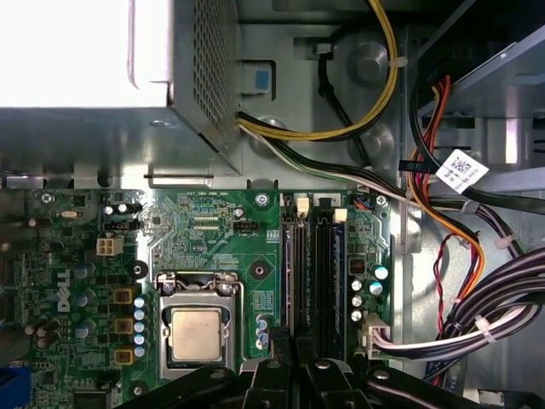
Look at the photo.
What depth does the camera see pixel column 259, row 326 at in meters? 0.199
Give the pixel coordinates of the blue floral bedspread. Blue floral bedspread not visible.
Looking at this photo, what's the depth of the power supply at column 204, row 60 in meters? 0.100
